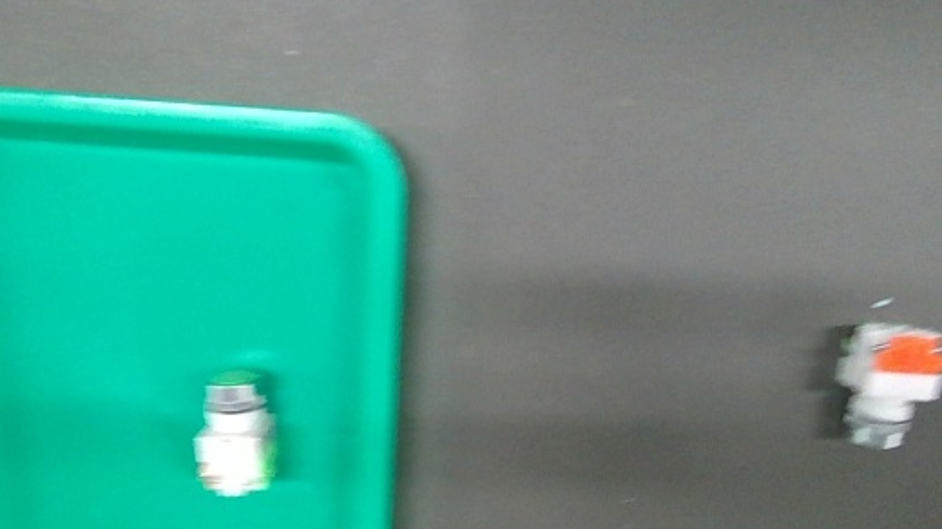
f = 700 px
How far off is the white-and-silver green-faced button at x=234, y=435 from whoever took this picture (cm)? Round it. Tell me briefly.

The z-distance from the camera to the white-and-silver green-faced button at x=234, y=435 is 37 centimeters.

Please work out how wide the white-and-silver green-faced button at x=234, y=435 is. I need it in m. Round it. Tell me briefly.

The white-and-silver green-faced button at x=234, y=435 is approximately 0.04 meters in width.

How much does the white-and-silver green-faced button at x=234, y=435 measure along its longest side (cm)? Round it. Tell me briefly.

The longest measurement of the white-and-silver green-faced button at x=234, y=435 is around 6 centimeters.

